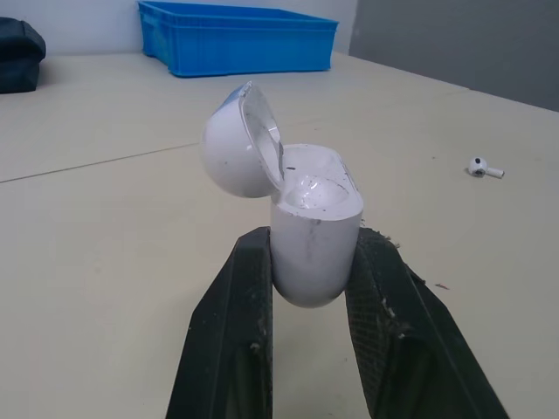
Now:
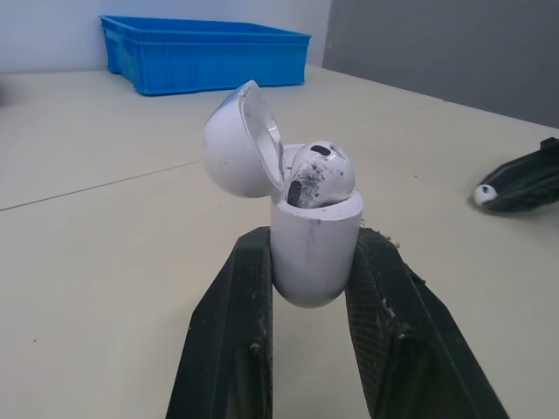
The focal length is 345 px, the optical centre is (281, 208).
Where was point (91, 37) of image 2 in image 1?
[128, 22]
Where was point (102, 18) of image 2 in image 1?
[140, 3]
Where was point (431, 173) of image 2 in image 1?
[448, 156]
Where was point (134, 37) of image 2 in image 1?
[170, 21]
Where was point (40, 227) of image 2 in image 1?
[94, 187]
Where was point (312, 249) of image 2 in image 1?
moved
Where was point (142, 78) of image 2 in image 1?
[176, 61]
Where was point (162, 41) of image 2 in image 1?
[196, 25]
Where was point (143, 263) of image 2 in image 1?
[183, 219]
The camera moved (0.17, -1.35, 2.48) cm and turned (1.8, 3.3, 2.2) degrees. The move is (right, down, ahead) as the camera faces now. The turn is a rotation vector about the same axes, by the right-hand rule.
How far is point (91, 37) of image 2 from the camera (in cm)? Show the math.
Match in image 1: (128, 22)
Lens distortion: small
Without the rotation = (128, 22) rotated by (-1.8, -3.3, -2.2) degrees = (99, 37)
Disparity in x = 99 - 91 = 8 px, too small to triangulate
Depth by eye ~ 55.8 cm
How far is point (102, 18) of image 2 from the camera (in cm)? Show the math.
Match in image 1: (140, 3)
Lens distortion: small
Without the rotation = (140, 3) rotated by (-1.8, -3.3, -2.2) degrees = (111, 18)
Disparity in x = 111 - 102 = 9 px, too small to triangulate
Depth by eye ~ 52.7 cm
